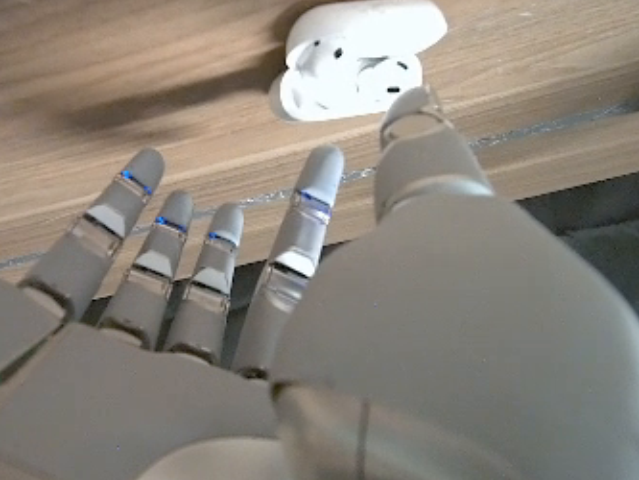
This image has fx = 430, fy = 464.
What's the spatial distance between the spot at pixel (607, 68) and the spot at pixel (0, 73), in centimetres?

Approximately 32.4cm.

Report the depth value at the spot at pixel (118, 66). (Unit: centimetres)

Approximately 15.4cm.

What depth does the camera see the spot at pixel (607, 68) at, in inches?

Approximately 11.8in.

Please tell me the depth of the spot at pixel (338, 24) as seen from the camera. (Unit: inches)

Approximately 6.3in.

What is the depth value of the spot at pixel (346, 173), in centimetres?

Approximately 34.8cm.

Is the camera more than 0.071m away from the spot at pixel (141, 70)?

Yep.

